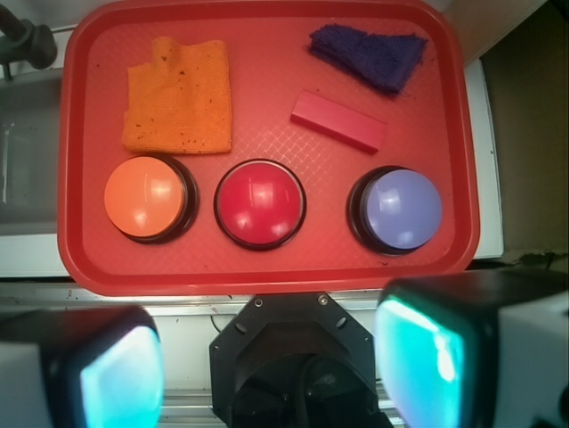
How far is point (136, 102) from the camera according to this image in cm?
32.5

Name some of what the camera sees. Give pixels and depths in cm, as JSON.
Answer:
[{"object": "block", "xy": [337, 121], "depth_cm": 32.2}]

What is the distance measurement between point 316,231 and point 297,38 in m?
0.229

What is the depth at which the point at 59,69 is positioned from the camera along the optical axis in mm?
355

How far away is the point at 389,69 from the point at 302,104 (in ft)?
0.362

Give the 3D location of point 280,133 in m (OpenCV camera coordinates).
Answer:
(0.011, -0.096, 0.333)

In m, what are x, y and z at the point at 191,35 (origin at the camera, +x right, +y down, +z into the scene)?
(-0.094, -0.219, 0.340)

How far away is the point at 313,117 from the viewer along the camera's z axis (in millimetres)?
322

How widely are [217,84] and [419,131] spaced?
239mm

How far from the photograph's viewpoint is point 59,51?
1.170ft

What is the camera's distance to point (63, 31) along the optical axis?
359mm

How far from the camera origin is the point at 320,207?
32.9cm

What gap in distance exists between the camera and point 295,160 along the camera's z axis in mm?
332

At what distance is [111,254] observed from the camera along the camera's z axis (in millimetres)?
326

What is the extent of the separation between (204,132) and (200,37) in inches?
4.88
